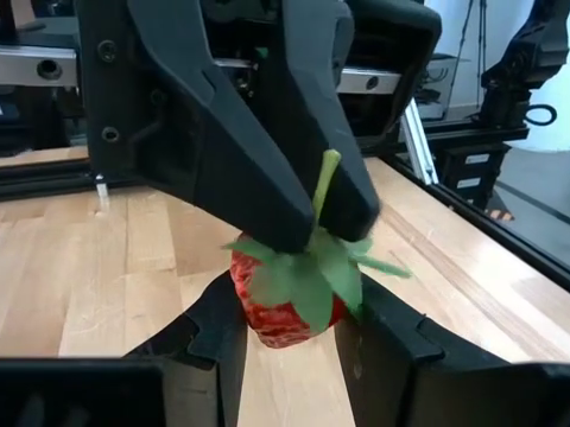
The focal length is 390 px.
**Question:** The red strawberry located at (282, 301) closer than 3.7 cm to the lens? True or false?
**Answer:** False.

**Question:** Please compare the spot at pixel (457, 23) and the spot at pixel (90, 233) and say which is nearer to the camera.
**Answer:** The spot at pixel (90, 233).

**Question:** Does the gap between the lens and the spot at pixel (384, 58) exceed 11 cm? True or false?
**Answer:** True.

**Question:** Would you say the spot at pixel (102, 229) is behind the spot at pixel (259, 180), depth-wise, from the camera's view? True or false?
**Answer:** True.

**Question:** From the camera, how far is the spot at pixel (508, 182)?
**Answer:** ~242.2 cm.

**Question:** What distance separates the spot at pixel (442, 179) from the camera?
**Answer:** ~66.2 cm.

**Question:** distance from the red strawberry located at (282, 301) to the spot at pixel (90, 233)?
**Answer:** ~38.2 cm.

